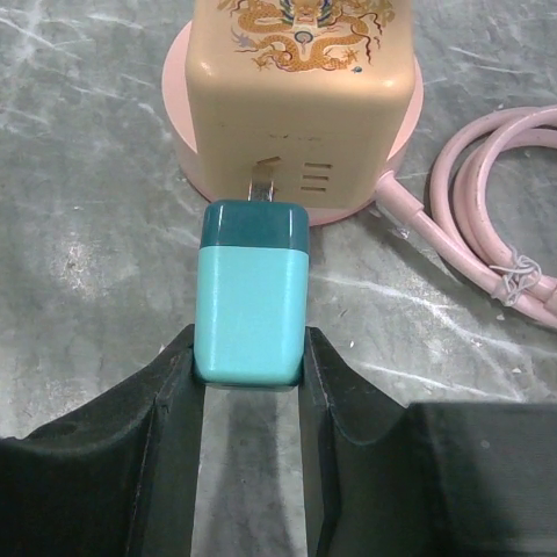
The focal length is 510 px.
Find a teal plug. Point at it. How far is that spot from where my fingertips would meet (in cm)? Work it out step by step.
Where the fingertips would meet: pixel (256, 339), depth ~ 14.9 cm
Teal plug: pixel (251, 302), depth ~ 11.6 cm
Forward = object depth - fingertip depth = 11.6 - 14.9 = -3.3 cm
Right of the fingertips ~ 0.0 cm
Down from the fingertips ~ -1.3 cm
Total distance = sqrt(forward**2 + right**2 + down**2) = sqrt((-3.3)**2 + 0.0**2 + (-1.3)**2) = 3.5 cm
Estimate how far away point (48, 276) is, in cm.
19.1
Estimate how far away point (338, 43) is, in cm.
12.2
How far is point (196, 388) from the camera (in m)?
0.115
